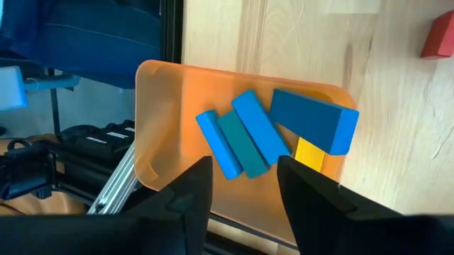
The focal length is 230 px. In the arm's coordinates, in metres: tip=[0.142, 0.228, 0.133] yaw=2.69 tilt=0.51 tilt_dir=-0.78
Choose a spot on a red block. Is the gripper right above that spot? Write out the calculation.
Red block: at (440, 35)
Going straight down, the gripper lands at: (290, 132)
Error right in the picture ≈ 0.089 m
Error up in the picture ≈ 0.070 m
Picture right, in the arm's axes = (cos(yaw), sin(yaw)) = (cos(2.69), sin(2.69)) = (-0.900, 0.436)
Picture up, in the arm's axes = (-sin(yaw), cos(yaw)) = (-0.436, -0.900)
Move = error right · picture right + error up · picture up = 0.089 · (-0.900, 0.436) + 0.070 · (-0.436, -0.900) = (-0.111, -0.024) m
Target = tip + move = (0.142, 0.228) + (-0.111, -0.024) = (0.031, 0.204) m
Distance to move = √((-0.111)² + (-0.024)²) = 0.114 m
Lined up (within 0.02 m)? 0.114 ≥ 0.02, so no
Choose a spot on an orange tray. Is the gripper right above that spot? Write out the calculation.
Orange tray: at (164, 120)
Going straight down, the gripper lands at: (290, 132)
Error right in the picture ≈ -0.145 m
Error up in the picture ≈ -0.005 m, ignoring height (the point only appears above the landing spot because of the viewpoint)
Picture right, in the arm's axes = (cos(yaw), sin(yaw)) = (cos(2.69), sin(2.69)) = (-0.900, 0.436)
Picture up, in the arm's axes = (-sin(yaw), cos(yaw)) = (-0.436, -0.900)
Move = error right · picture right + error up · picture up = -0.145 · (-0.900, 0.436) + (-0.005) · (-0.436, -0.900) = (0.133, -0.059) m
Target = tip + move = (0.142, 0.228) + (0.133, -0.059) = (0.275, 0.169) m
Distance to move = √(0.133² + (-0.059)²) = 0.145 m
Lined up (within 0.02 m)? 0.145 ≥ 0.02, so no
